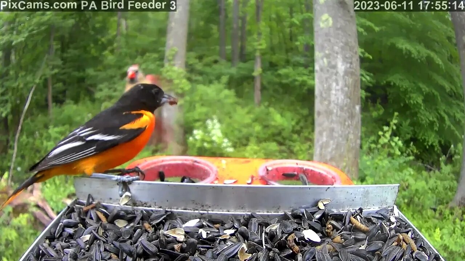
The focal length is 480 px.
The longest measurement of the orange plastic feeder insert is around 22 cm.
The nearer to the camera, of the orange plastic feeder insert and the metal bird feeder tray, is the metal bird feeder tray.
